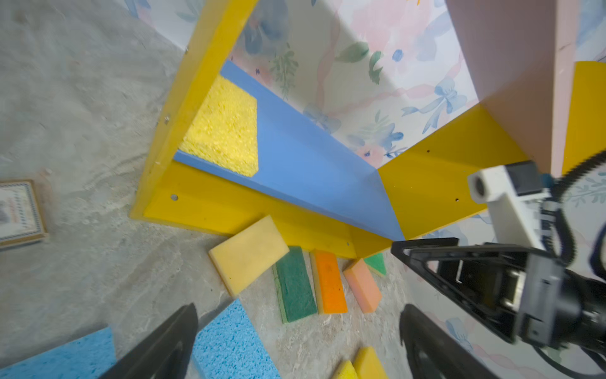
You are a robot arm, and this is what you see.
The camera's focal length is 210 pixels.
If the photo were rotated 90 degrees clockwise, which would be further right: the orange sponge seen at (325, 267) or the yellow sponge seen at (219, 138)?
the yellow sponge
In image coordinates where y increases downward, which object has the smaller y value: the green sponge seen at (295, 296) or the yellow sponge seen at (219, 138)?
the yellow sponge
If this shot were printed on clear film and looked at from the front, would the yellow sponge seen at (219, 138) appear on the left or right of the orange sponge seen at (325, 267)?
left
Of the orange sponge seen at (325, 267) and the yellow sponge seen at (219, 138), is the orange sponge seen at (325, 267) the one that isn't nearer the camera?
yes
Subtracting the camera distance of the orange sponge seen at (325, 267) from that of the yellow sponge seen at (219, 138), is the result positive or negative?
negative
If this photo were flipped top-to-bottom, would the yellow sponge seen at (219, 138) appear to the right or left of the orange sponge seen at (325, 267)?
left
